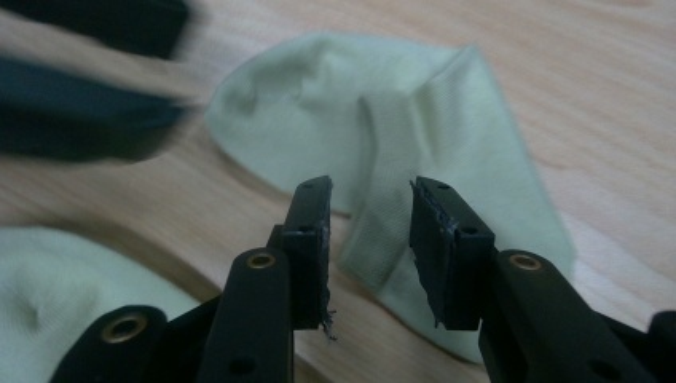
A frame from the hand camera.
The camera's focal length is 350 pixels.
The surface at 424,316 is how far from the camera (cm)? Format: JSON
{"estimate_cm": 11.3}
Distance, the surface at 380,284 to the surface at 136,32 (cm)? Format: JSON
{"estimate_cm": 10.1}
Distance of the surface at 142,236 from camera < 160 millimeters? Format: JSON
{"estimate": true}
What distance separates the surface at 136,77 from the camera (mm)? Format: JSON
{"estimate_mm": 141}
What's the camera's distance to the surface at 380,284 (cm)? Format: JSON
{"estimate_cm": 11.6}
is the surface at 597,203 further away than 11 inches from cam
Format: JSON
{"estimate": false}
